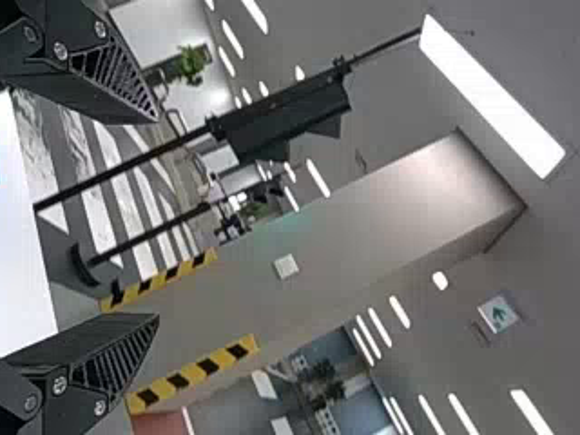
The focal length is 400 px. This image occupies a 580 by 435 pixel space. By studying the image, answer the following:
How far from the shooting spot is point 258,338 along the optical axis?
7.573 ft

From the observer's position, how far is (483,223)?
2438 mm

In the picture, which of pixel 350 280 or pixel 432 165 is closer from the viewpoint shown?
pixel 350 280

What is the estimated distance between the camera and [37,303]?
57.4 centimetres

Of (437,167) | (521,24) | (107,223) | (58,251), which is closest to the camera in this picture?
(521,24)

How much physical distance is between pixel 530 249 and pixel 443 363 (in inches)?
136.96

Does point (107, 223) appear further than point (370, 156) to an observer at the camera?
No

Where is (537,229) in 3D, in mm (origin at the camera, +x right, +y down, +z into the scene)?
(1579, 75, 2472)

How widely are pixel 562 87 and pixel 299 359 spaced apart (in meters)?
9.45

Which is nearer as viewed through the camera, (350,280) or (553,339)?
(350,280)

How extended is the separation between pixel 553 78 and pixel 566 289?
1355 millimetres

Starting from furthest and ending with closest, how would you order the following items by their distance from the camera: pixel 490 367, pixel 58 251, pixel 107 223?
pixel 490 367, pixel 107 223, pixel 58 251

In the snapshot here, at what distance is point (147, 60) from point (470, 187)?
6433 millimetres

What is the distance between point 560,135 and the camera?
1.99m

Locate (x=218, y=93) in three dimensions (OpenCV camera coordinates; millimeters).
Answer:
(-1287, -2237, 7079)

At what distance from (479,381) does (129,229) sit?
4238 mm

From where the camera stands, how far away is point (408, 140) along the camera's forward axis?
11.631 feet

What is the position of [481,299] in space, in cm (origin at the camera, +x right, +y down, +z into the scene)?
(176.8, 76.4, 360.0)

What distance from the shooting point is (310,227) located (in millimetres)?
2577

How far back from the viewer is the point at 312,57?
4958 mm

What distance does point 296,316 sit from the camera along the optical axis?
2332 millimetres

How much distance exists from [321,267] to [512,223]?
1383 millimetres

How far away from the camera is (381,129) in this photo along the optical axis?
3.95 metres
